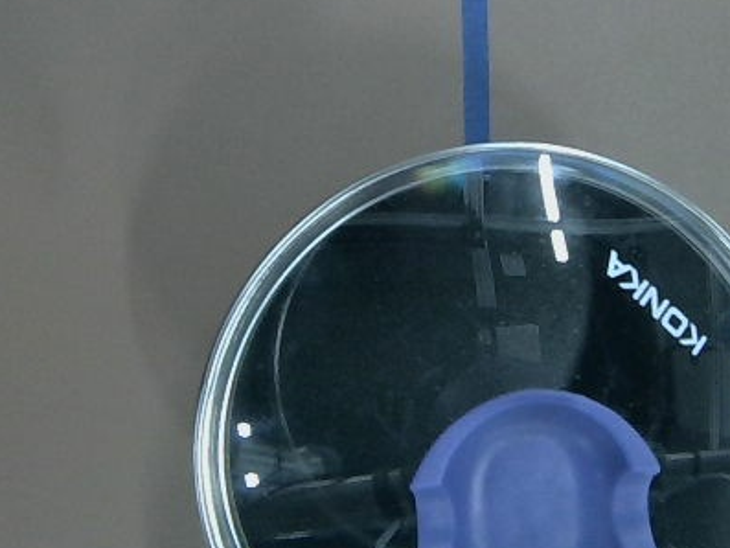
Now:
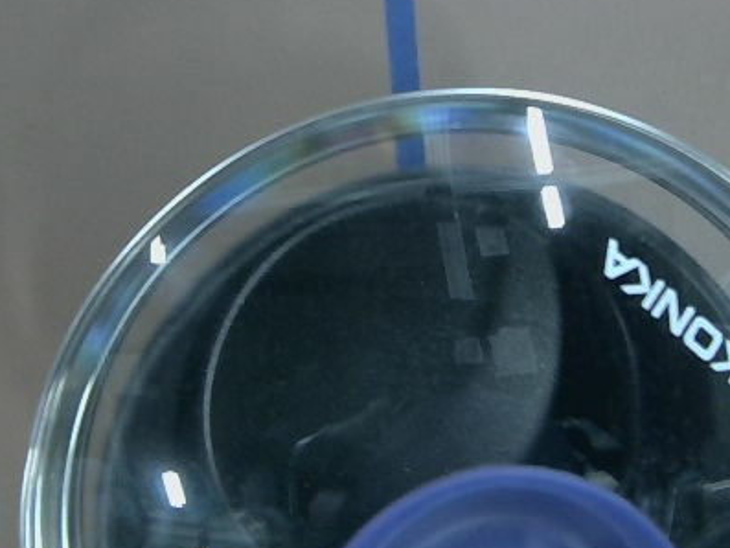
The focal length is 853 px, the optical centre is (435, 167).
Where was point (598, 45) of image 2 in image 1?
[652, 47]
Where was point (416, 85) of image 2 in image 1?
[486, 75]
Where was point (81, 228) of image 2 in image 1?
[187, 186]
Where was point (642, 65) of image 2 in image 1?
[691, 67]
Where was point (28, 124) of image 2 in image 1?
[147, 92]
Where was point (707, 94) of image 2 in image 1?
out of view
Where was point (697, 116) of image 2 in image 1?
out of view
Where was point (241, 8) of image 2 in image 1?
out of view
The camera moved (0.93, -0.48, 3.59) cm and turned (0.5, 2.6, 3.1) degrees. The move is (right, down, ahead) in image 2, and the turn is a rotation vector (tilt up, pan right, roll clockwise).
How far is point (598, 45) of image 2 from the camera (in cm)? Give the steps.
Match in image 1: (652, 47)
Lens distortion: small
Corrected for the turn = (652, 47) rotated by (-0.5, -2.6, -3.1) degrees = (605, 45)
Disparity in x = 605 - 598 = 7 px, too small to triangulate
Depth ≈ 29.9 cm
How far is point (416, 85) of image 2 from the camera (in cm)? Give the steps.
Match in image 1: (486, 75)
Lens distortion: small
Corrected for the turn = (486, 75) rotated by (-0.5, -2.6, -3.1) degrees = (442, 81)
Disparity in x = 442 - 416 = 26 px
Pixels from centre = 442 - 435 = 7 px
Depth = (focal length × move right - pixels from centre × move ahead) / disparity = (853 × 0.93 - 7 × 3.59) / 26 = (793.29 - 25.13) / 26 = 768.16 / 26 = 29.5 cm
